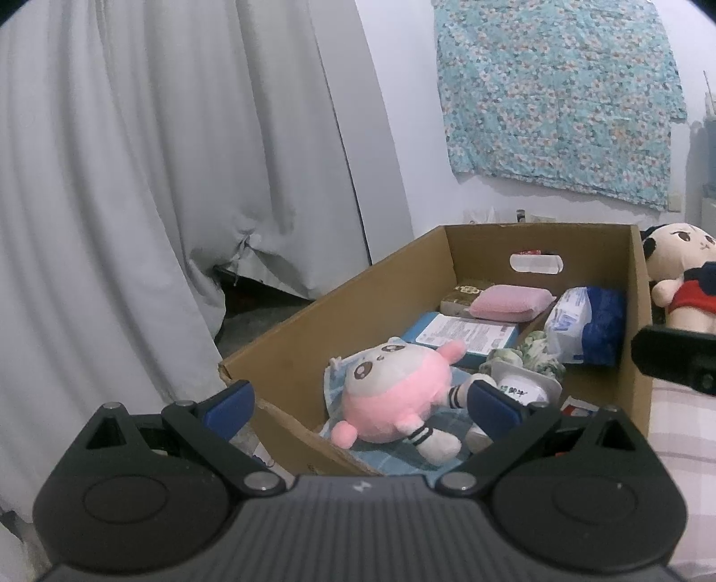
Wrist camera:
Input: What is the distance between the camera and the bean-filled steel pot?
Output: no bean-filled steel pot in this image
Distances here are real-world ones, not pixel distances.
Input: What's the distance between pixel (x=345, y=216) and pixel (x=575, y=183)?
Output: 46.7 in
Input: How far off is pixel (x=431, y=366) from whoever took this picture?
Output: 9.3 in
